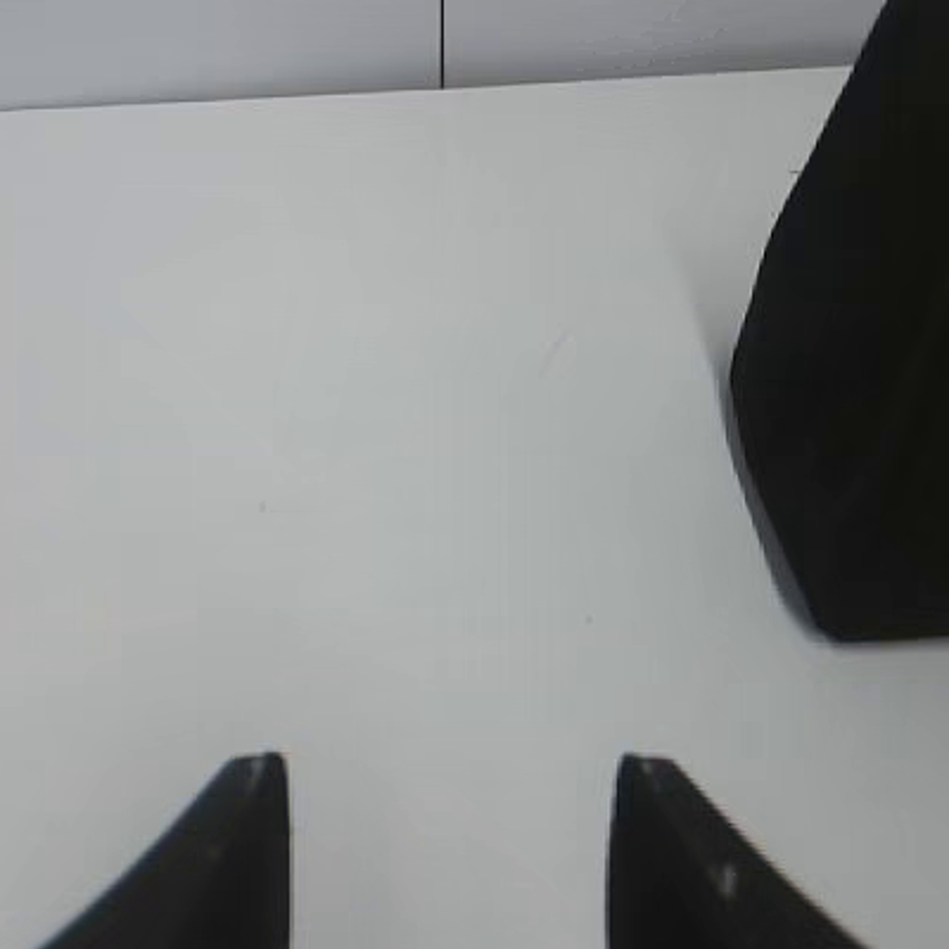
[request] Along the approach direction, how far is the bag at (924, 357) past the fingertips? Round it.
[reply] ~0.21 m.
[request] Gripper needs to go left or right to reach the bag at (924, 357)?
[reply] Right.
